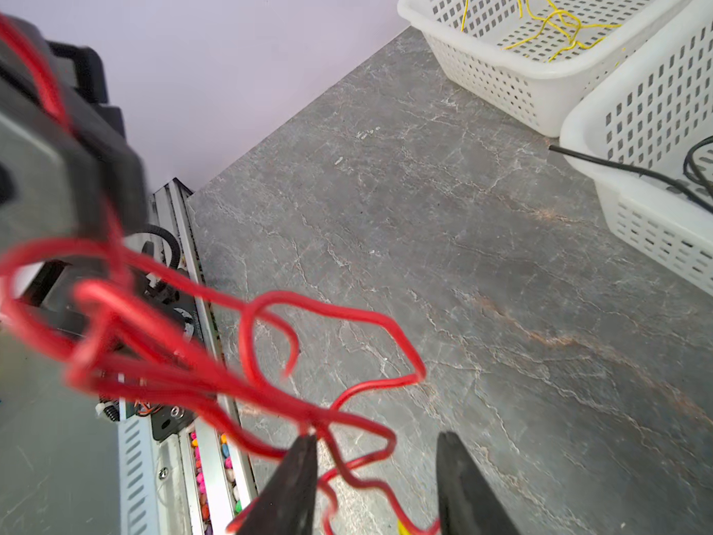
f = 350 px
Operator: So how far away from us is the spot at (560,321) in this picture? I need it in millimeters.
Robot: About 265 millimetres
Operator: Could you tell me how far apart the spot at (574,271) and the spot at (560,321) really are? I need it in millimeters.
Robot: About 44 millimetres
Operator: Estimate depth: the spot at (570,239). I need it in millimeters.
Robot: About 292 millimetres
Operator: Report the depth value at the spot at (535,421). I need it in millimeters.
Robot: About 243 millimetres
Operator: How far off is the spot at (570,239) from the spot at (632,281)? I need it in millimeters.
Robot: About 55 millimetres
Operator: How far is the spot at (661,29) from where the picture was taken? I need it in millimeters.
Robot: About 243 millimetres
Operator: Find the depth of the spot at (574,271). I need it in millimeters.
Robot: About 278 millimetres
